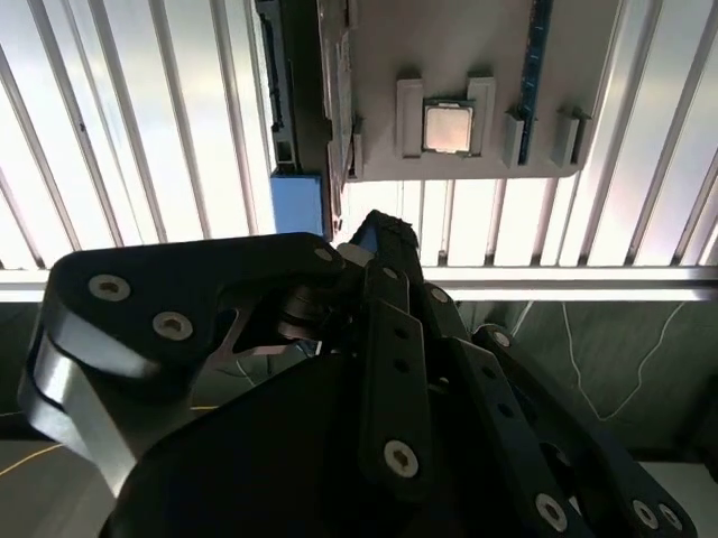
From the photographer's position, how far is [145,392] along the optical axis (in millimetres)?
69

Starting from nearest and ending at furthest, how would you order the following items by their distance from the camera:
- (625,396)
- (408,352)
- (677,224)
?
(408,352)
(677,224)
(625,396)

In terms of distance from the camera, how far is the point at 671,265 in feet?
1.25

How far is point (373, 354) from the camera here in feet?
0.27

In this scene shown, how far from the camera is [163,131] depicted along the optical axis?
0.33 meters

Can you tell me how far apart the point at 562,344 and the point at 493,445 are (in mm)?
1604

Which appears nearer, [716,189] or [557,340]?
[716,189]

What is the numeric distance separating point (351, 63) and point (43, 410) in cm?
27.2

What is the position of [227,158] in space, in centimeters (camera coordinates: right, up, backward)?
(-10.0, 8.4, -34.2)

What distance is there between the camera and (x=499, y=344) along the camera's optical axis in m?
0.12

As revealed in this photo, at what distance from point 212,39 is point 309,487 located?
312 mm

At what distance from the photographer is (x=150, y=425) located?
68 mm

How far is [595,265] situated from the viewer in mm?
382

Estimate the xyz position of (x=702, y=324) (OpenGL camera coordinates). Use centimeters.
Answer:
(113.5, -18.9, -144.3)

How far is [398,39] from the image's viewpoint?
28.5cm

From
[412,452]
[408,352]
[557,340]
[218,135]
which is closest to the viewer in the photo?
[412,452]

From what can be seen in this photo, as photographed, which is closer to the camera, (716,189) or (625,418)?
(716,189)

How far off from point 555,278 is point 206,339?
1.232ft

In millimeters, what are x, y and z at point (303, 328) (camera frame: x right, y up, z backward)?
(-13, -15, -109)

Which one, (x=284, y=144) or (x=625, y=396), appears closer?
(x=284, y=144)

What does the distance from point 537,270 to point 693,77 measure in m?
0.17

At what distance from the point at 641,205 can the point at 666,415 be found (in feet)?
5.76

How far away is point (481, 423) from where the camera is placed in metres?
0.08
